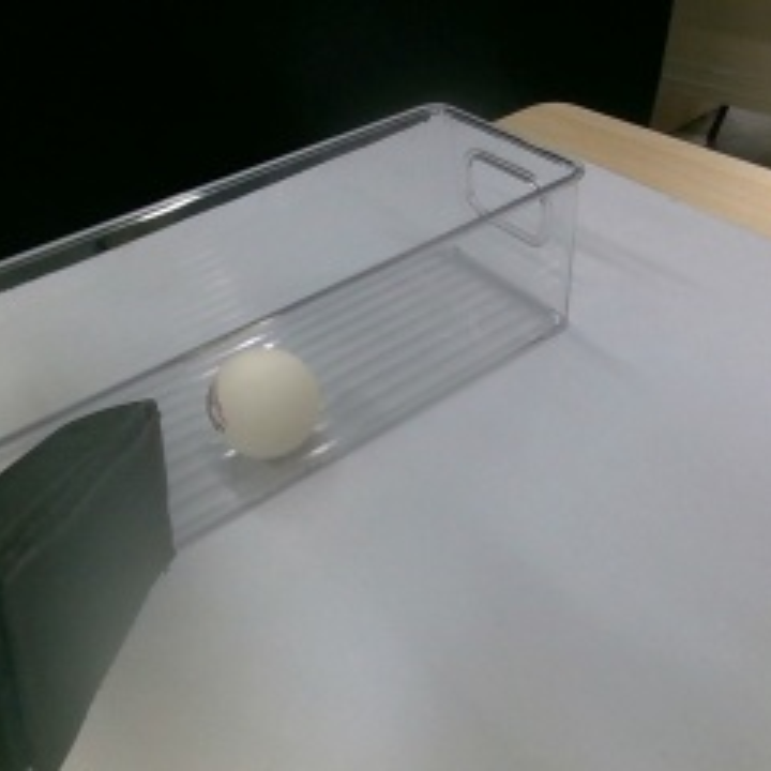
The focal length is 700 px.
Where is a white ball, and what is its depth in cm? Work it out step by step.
Location: (265, 399)
Endpoints: (225, 434), (308, 368)
Size in pixels = sqrt((308 - 225)**2 + (434 - 368)**2) = 106 px
Real size ~ 3.4 cm
Depth = focal length * real size / size in pixels = 700 * 3.4 / 106 = 22.5 cm
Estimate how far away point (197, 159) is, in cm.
82.8
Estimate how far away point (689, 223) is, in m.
0.356
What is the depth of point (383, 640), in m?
0.207
